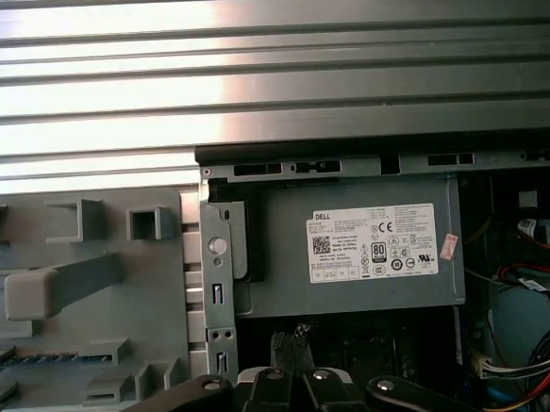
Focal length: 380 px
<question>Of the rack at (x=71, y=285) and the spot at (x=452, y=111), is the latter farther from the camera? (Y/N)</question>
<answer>Y</answer>
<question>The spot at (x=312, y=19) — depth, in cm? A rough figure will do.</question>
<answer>It's 38 cm away.</answer>
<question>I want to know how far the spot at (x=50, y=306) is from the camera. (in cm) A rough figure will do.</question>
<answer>Somewhere near 23 cm.</answer>
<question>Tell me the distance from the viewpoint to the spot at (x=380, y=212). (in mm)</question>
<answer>Estimated at 224 mm.</answer>
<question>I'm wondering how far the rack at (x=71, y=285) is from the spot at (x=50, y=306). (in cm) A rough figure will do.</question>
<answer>Approximately 4 cm.</answer>
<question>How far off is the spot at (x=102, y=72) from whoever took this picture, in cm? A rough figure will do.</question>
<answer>37 cm from the camera.</answer>
